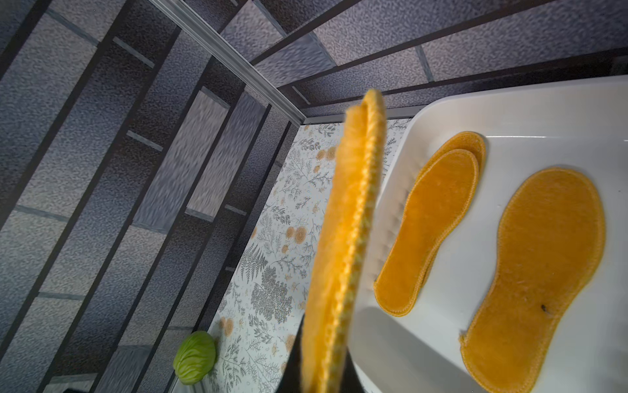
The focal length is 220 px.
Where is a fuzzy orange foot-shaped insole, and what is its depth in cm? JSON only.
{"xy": [443, 190], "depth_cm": 31.7}
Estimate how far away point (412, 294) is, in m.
0.301
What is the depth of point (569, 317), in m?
0.212
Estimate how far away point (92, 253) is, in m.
0.489
